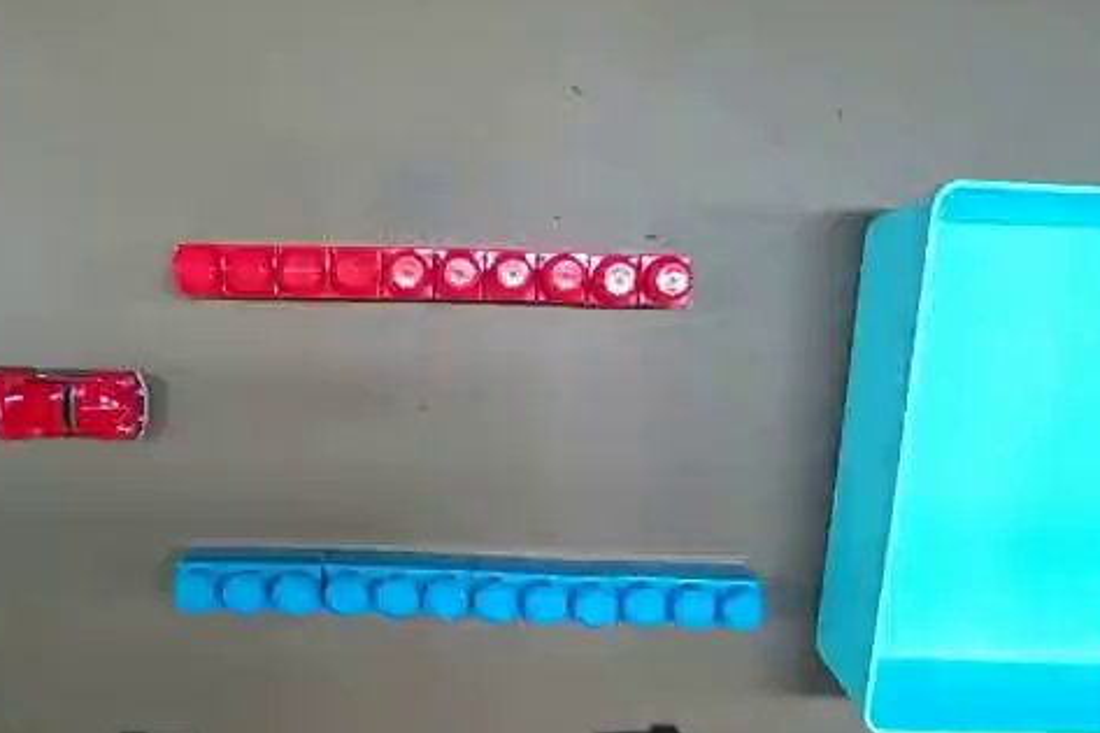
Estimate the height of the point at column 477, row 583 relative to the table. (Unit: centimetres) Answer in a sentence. Relative to the table, the height of the point at column 477, row 583 is 3.6 centimeters.
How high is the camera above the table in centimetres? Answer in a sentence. The camera is 59.5 centimeters above the table.
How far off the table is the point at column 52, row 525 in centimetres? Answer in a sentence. Measured up from the table, the point at column 52, row 525 is at 0.0 centimeters.
